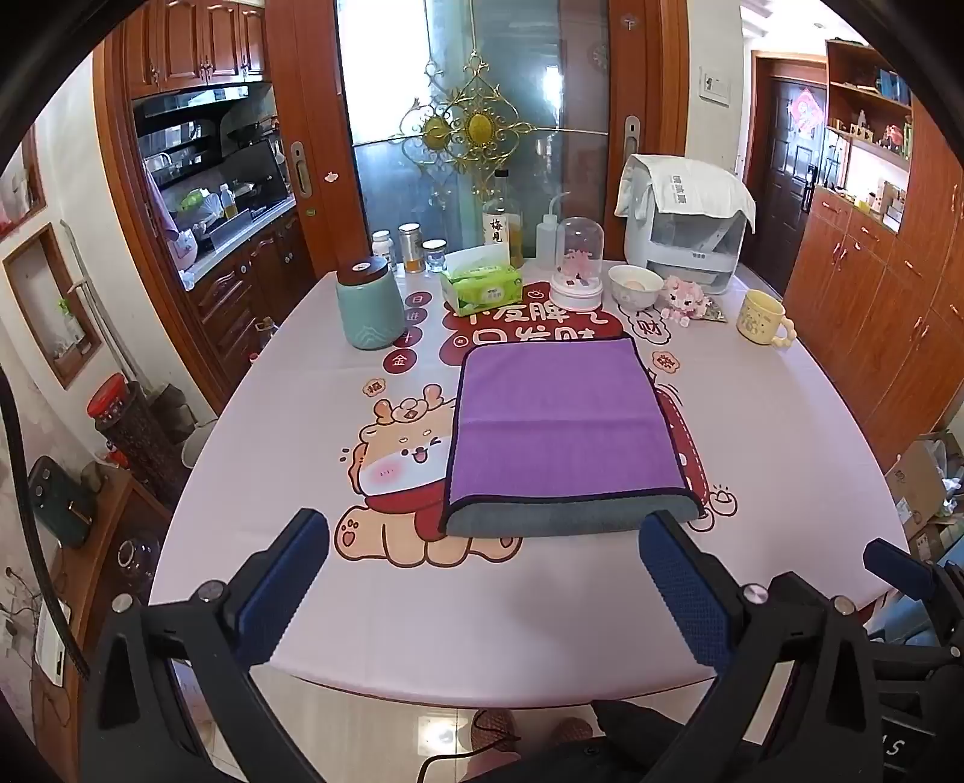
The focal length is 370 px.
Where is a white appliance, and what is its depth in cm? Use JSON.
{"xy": [687, 223], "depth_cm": 61.7}
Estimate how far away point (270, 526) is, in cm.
38.9
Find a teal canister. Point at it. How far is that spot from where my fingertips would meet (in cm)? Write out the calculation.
Where the fingertips would meet: pixel (479, 504), depth ≈ 13.1 cm
Teal canister: pixel (369, 305), depth ≈ 55.9 cm
Forward = object depth - fingertip depth = 55.9 - 13.1 = 42.8 cm
Right of the fingertips ≈ -17.6 cm
Down from the fingertips ≈ -19.9 cm
Total distance = √(forward² + right² + down²) = √(42.8² + (-17.6)² + (-19.9)²) = 50.4 cm
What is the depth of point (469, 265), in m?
0.654
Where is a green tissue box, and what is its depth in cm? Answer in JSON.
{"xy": [482, 286], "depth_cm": 64.6}
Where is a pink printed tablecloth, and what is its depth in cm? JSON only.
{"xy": [784, 434], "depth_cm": 43.5}
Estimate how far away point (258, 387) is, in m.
0.574
